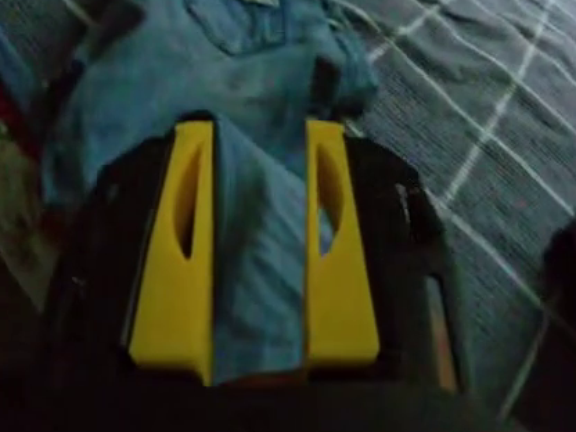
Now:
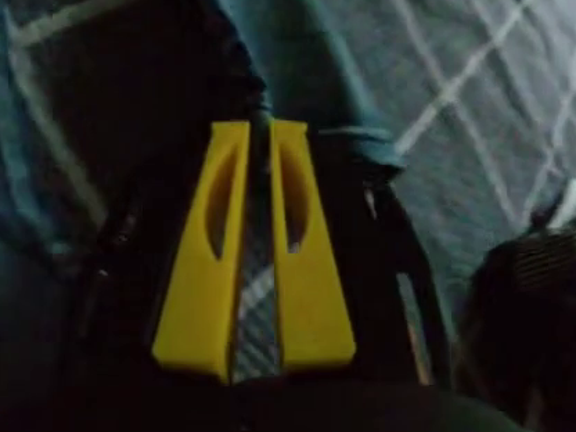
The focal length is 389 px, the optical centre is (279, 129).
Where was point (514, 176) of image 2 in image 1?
[562, 176]
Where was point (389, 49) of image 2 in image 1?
[433, 118]
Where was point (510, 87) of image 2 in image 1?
[540, 112]
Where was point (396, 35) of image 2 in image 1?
[436, 107]
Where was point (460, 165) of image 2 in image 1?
[509, 181]
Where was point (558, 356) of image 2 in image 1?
out of view
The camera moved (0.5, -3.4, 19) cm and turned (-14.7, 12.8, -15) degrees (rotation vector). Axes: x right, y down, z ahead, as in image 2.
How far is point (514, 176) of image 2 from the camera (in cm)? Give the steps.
In image 1: (562, 176)
Lens distortion: too large to triangulate
Depth ≈ 46.6 cm
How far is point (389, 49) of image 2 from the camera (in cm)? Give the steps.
In image 1: (433, 118)
Lens distortion: too large to triangulate
Depth ≈ 38.5 cm
